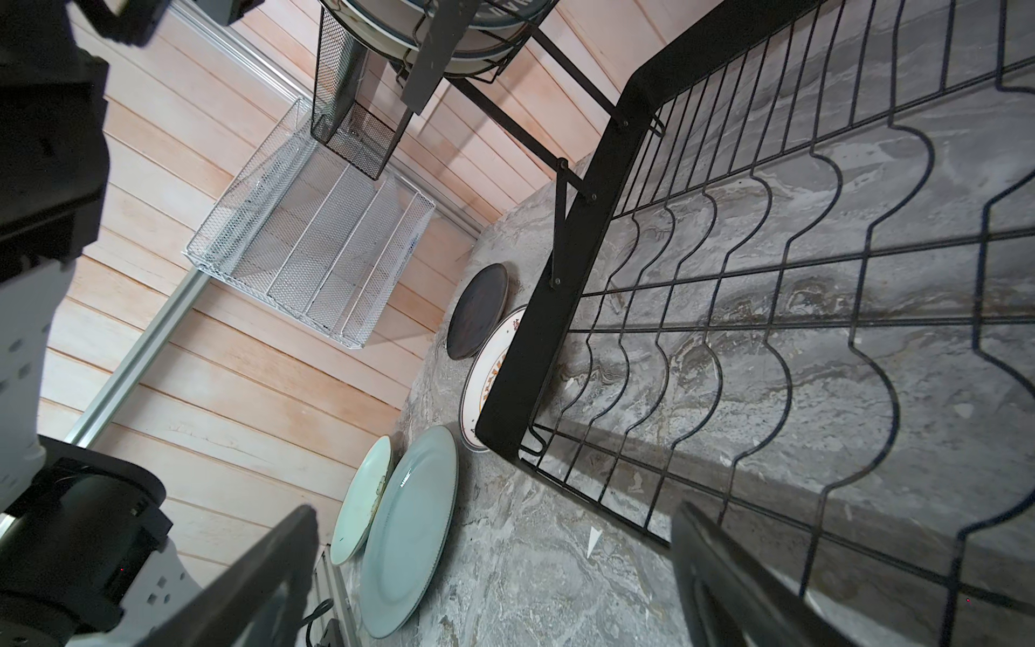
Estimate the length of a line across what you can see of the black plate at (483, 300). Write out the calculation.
True size ~ 17.1 cm
Edge pixels: (450, 358), (504, 266)
Size in pixels = sqrt((504 - 450)**2 + (358 - 266)**2) = 107 px
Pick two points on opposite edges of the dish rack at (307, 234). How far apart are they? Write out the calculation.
True size ~ 28.4 cm
Edge pixels: (268, 304), (360, 172)
Size in pixels = sqrt((360 - 268)**2 + (304 - 172)**2) = 161 px
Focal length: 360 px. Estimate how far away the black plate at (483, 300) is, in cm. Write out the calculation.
Depth = focal length * true size / size in pixels = 360 * 17.1 / 107 = 57.5 cm
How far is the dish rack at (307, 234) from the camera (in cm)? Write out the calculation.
Depth = focal length * true size / size in pixels = 360 * 28.4 / 161 = 63.5 cm
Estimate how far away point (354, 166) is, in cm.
68.0
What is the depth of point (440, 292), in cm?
89.9
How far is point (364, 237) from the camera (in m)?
0.705
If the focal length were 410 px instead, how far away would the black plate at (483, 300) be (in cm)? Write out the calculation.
Depth = focal length * true size / size in pixels = 410 * 17.1 / 107 = 65.5 cm
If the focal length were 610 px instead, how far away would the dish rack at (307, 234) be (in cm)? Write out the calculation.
Depth = focal length * true size / size in pixels = 610 * 28.4 / 161 = 107.6 cm
